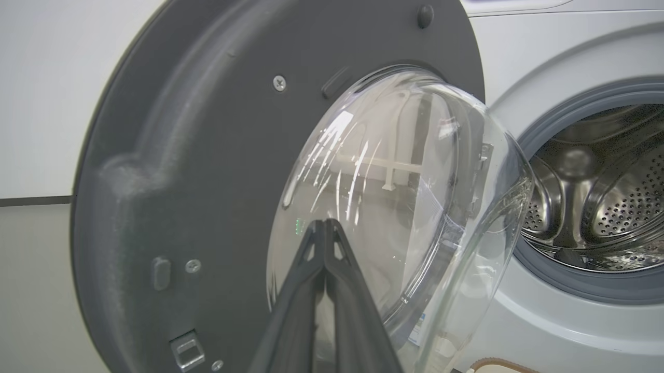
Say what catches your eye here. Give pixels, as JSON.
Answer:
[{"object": "clear glass bowl", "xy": [394, 207]}]

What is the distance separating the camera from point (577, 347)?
0.397 metres

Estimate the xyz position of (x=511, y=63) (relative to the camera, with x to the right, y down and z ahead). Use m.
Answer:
(0.249, -0.164, 0.346)

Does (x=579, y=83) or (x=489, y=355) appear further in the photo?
(x=489, y=355)

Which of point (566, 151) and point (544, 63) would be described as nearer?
point (544, 63)

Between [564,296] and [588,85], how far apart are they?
13.05 inches

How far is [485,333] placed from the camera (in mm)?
477

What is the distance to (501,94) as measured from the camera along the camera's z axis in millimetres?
360

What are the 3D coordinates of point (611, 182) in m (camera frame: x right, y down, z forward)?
(0.637, -0.001, 0.555)

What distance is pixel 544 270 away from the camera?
41.2 cm

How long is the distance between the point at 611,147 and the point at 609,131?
0.136 feet

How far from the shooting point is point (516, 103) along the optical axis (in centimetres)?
36.5

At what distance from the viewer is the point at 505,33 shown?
34.2 centimetres

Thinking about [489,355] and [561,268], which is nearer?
[561,268]

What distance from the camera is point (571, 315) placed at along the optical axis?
40.7cm

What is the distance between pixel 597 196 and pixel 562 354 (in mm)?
364

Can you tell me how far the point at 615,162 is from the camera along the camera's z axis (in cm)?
54.5

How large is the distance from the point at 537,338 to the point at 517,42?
1.572ft
